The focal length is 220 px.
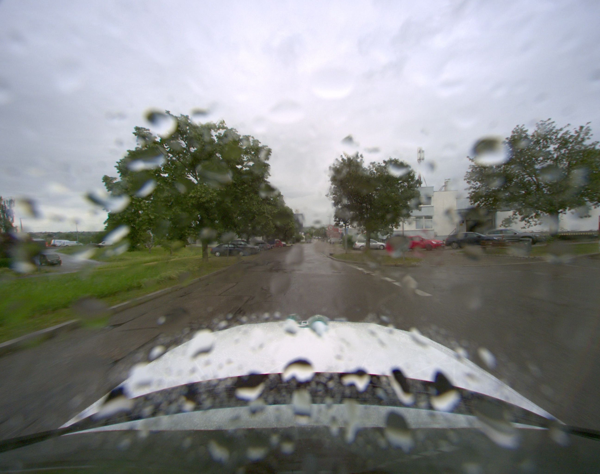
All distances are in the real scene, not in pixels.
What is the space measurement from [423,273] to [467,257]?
6456 mm

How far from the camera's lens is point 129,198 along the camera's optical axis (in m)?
11.2

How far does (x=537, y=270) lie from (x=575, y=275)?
1039 mm

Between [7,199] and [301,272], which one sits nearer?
[301,272]

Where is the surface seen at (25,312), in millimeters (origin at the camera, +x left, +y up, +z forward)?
(5485, -1487, 4424)

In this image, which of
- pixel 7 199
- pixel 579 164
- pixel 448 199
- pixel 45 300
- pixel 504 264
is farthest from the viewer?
pixel 7 199

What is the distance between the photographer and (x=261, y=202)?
50.6ft

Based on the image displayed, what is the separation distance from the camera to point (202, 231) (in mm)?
12280

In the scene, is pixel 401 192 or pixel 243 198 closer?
pixel 243 198

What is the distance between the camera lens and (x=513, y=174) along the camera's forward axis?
536 inches

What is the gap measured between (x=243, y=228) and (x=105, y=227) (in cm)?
1717

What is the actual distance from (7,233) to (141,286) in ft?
183

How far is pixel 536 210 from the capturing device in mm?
13017

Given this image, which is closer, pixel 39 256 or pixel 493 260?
pixel 493 260

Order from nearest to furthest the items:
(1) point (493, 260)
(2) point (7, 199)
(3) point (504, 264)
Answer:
(3) point (504, 264)
(1) point (493, 260)
(2) point (7, 199)

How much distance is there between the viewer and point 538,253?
11.4 meters

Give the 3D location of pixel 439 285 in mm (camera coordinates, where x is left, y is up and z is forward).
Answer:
(-4088, -1470, 6781)

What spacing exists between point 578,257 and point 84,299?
60.4 ft

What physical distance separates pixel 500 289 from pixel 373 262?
7.12 metres

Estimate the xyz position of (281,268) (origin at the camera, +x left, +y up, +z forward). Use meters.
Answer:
(1.22, -1.73, 11.89)

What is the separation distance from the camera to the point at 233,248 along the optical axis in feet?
79.0

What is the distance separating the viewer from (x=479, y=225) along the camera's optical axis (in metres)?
34.2

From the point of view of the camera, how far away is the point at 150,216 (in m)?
10.1
